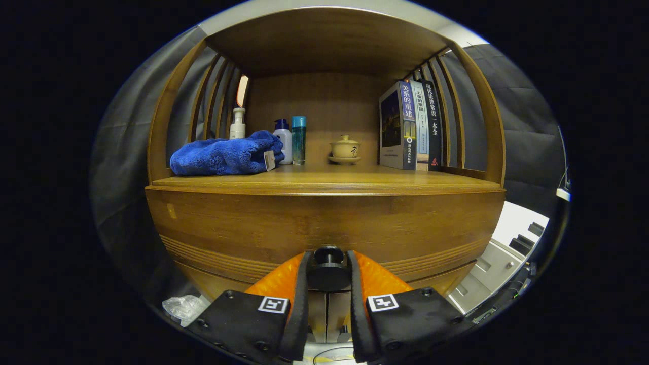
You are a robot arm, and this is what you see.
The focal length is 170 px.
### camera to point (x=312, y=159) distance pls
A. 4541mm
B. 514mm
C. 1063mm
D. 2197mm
B. 514mm

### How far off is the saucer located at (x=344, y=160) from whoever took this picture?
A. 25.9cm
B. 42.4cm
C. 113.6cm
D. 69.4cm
B. 42.4cm

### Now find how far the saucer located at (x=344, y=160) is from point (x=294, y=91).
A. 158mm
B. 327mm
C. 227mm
B. 327mm

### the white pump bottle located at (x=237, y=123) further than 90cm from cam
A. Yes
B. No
B. No

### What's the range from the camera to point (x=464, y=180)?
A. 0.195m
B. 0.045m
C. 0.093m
A. 0.195m

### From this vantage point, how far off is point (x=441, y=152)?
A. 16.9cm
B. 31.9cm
B. 31.9cm

